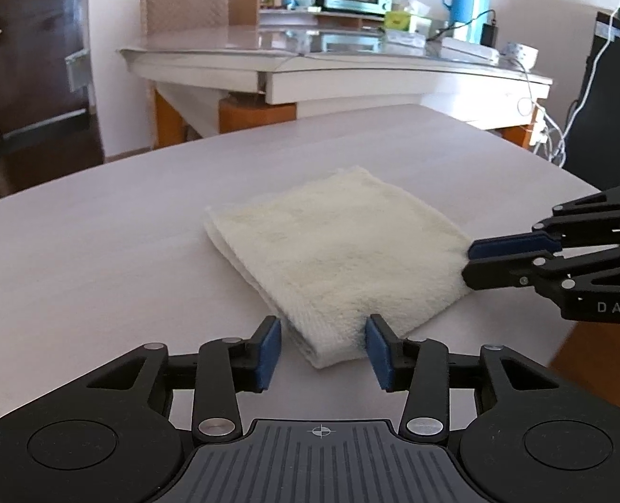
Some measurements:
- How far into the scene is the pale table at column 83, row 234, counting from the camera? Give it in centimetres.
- About 22.6 cm.
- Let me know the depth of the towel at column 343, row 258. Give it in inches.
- About 8.1 in.
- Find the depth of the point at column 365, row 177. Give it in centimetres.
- About 28.1 cm.
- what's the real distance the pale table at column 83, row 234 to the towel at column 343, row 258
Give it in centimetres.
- About 19.1 cm.
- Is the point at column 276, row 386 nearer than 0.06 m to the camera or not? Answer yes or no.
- No.
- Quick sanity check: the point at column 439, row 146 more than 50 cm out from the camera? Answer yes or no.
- No.
